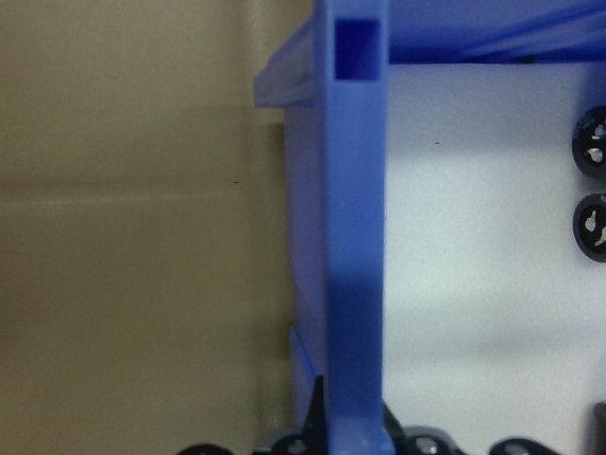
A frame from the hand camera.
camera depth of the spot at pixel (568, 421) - 278 mm
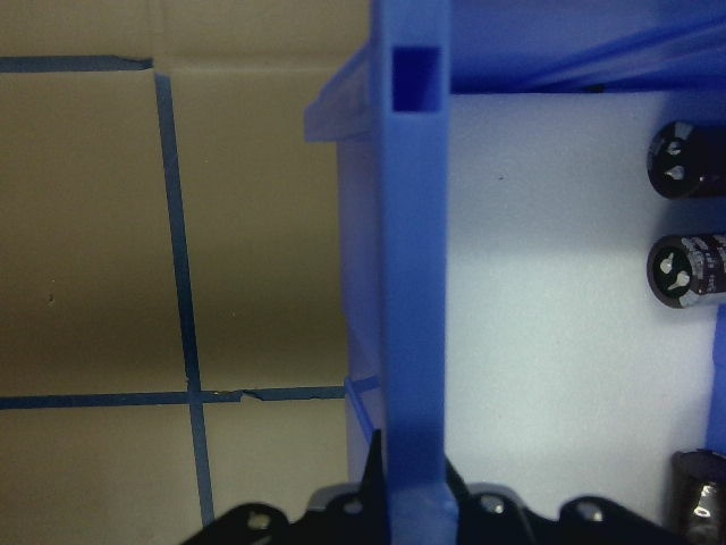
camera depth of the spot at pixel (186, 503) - 420 mm
